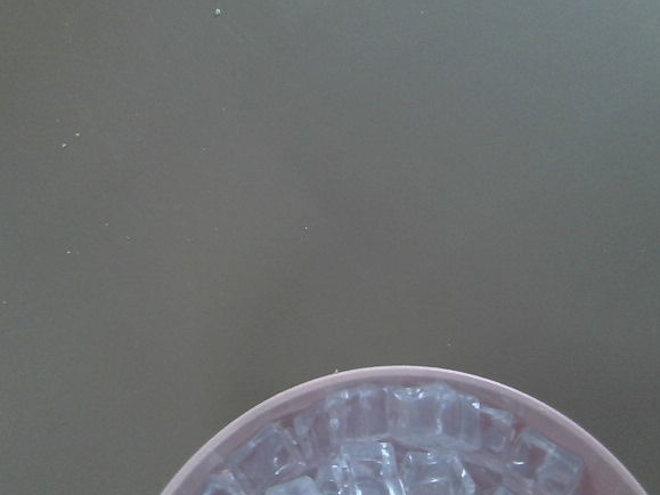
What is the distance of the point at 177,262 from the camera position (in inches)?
11.45

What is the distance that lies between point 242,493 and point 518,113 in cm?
24.6

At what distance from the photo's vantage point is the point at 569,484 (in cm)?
19.5

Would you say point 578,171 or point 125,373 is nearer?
point 125,373

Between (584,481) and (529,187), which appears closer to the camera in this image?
(584,481)

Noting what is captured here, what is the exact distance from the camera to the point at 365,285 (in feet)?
0.941

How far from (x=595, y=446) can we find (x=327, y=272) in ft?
0.502

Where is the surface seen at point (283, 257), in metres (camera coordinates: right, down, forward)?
(-0.026, 0.005, 0.291)

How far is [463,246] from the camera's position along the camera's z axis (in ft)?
0.953

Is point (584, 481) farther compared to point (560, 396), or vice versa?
point (560, 396)

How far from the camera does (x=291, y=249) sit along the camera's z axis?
0.957 ft

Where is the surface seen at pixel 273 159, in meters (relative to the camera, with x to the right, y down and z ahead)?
(-0.032, -0.050, 0.303)

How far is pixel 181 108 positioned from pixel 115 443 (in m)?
0.187

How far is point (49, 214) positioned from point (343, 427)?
208 millimetres

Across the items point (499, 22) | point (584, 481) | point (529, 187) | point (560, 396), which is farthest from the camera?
point (499, 22)

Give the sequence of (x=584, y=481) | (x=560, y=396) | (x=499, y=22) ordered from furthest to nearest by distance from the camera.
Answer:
1. (x=499, y=22)
2. (x=560, y=396)
3. (x=584, y=481)

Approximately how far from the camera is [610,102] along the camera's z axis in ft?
1.009

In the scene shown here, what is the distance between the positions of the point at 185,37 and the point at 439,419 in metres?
0.262

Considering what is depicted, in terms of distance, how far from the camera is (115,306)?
11.27 inches

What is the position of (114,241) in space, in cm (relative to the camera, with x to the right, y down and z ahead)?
(-11.9, -0.3, 29.4)

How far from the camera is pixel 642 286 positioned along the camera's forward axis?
0.284m

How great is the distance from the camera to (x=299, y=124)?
0.307 meters

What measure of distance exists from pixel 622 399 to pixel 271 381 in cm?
18.2
